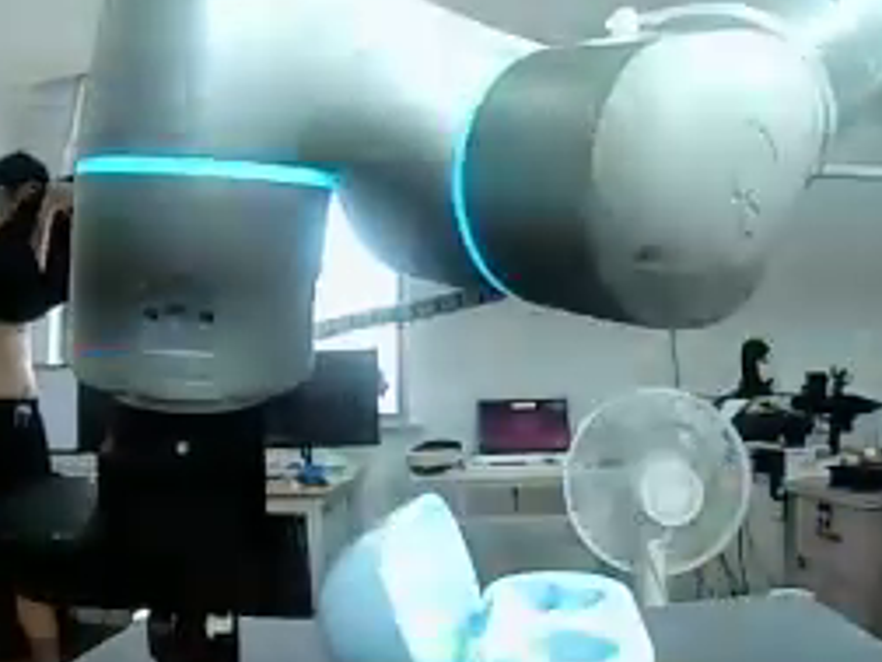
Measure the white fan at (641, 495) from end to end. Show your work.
Physical size ~ 31.5 cm
Edges: (588, 547), (723, 419)
Size in pixels = sqrt((723 - 588)**2 + (547 - 419)**2) = 186 px
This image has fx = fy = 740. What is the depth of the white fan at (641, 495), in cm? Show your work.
Distance from the camera = focal length * physical size / size in pixels = 740 * 31.5 / 186 = 125.3 cm
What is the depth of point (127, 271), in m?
0.20
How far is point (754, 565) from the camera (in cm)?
209.0
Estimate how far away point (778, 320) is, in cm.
275.9
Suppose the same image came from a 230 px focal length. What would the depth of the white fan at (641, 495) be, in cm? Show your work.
Distance from the camera = focal length * physical size / size in pixels = 230 * 31.5 / 186 = 39.0 cm
